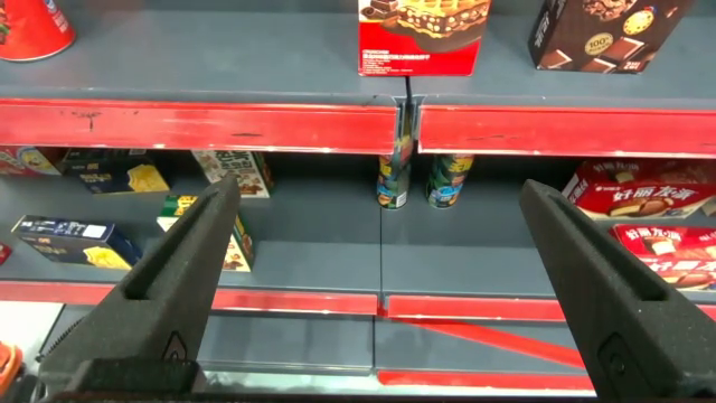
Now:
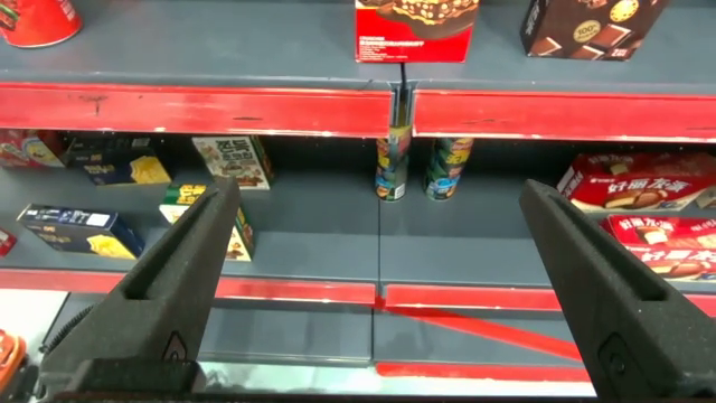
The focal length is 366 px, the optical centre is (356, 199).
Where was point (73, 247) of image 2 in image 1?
[69, 259]
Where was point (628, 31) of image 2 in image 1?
[641, 44]
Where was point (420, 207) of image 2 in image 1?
[422, 215]
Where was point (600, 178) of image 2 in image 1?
[605, 186]
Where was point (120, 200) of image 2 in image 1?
[117, 210]
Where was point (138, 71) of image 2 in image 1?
[133, 86]
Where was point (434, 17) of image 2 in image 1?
[441, 30]
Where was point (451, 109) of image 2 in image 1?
[458, 124]
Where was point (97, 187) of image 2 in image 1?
[94, 195]
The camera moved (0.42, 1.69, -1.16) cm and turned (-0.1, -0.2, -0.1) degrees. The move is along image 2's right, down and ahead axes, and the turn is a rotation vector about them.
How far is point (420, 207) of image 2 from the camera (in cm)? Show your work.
Same point in image 1: (422, 215)
Lens distortion: small
With the camera's turn undone = (422, 215) rotated by (0.1, 0.2, 0.1) degrees = (423, 214)
Disparity in y = 214 - 207 = 7 px, too small to triangulate
Estimated depth ≈ 74.8 cm
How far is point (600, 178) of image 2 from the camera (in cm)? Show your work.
Same point in image 1: (605, 186)
Lens distortion: small
With the camera's turn undone = (605, 186) rotated by (0.1, 0.2, 0.1) degrees = (607, 186)
Disparity in y = 186 - 178 = 8 px, too small to triangulate
Estimated depth ≈ 66.6 cm
